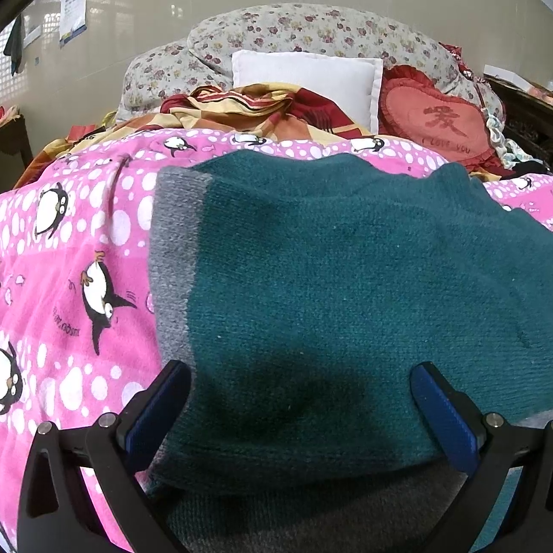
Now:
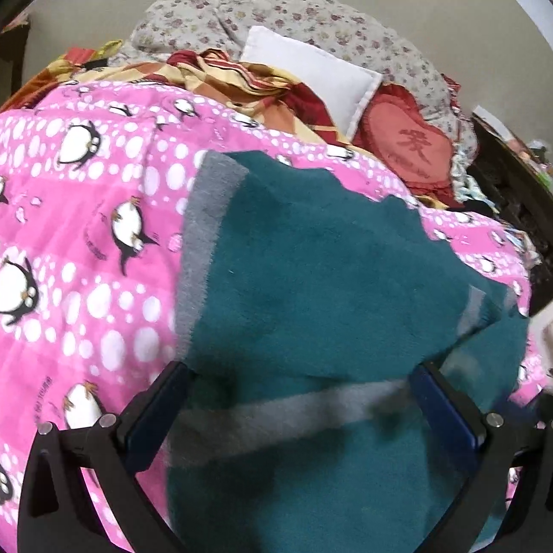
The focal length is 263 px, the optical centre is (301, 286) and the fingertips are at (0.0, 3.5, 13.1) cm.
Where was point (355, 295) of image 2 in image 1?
[427, 302]
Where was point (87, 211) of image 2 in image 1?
[60, 280]
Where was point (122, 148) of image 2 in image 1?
[86, 199]
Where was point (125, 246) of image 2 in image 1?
[97, 314]
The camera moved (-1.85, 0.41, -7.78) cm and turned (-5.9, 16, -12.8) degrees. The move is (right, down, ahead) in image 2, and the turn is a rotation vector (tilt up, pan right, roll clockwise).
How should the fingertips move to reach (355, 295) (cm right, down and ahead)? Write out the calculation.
In image 1: (427, 302)
Lens distortion: too large to triangulate
Estimated depth: about 21.4 cm
Right of the camera = (x - centre x) * depth / focal length = (355 - 301) * 21.4 / 263 = 4.4 cm
Down from the camera = (y - centre y) * depth / focal length = (295 - 286) * 21.4 / 263 = 0.7 cm
From the fingertips = (right, down, depth) - fingertips = (4.4, 0.7, 21.4) - (0.0, 3.5, 13.1) = (4.4, -2.8, 8.3) cm
Between the fingers? no
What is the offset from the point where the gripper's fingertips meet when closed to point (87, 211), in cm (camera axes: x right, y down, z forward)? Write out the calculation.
In image 1: (60, 280)
Lens distortion: too large to triangulate
Estimated depth: about 14.6 cm
Right of the camera: about -16.4 cm
Down from the camera: about -5.7 cm
From the fingertips = (right, down, depth) - fingertips = (-16.4, -5.7, 14.6) - (0.0, 3.5, 13.1) = (-16.4, -9.2, 1.5) cm
Between the fingers? no
